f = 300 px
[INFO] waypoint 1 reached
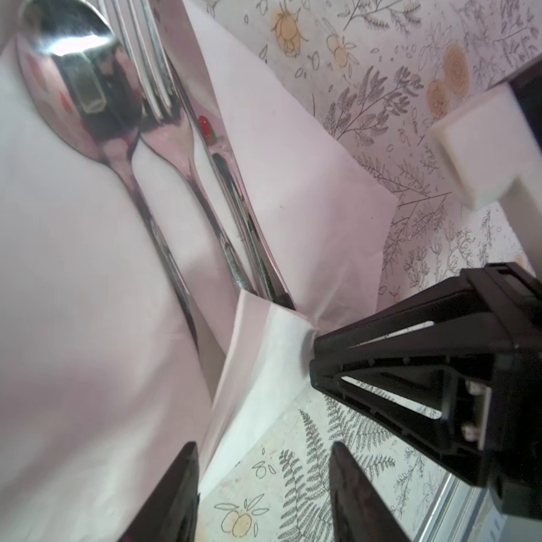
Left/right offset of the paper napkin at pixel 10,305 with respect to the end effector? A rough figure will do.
Left by 83 mm

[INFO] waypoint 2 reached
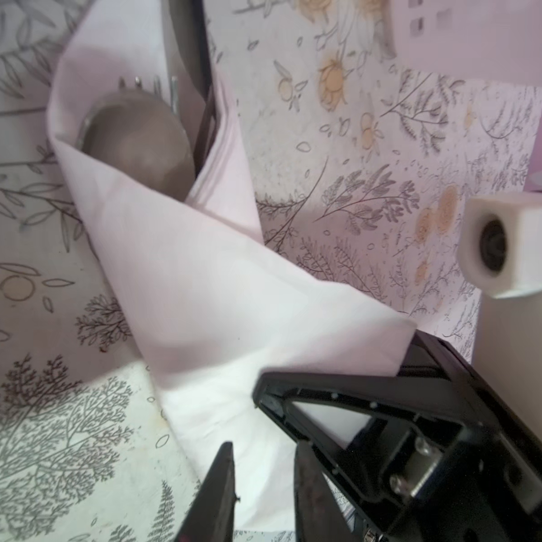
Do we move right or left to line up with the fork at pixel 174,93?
Left

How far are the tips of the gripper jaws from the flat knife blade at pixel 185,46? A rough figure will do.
125 mm

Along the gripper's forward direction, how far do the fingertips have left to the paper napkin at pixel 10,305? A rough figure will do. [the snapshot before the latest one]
26 mm

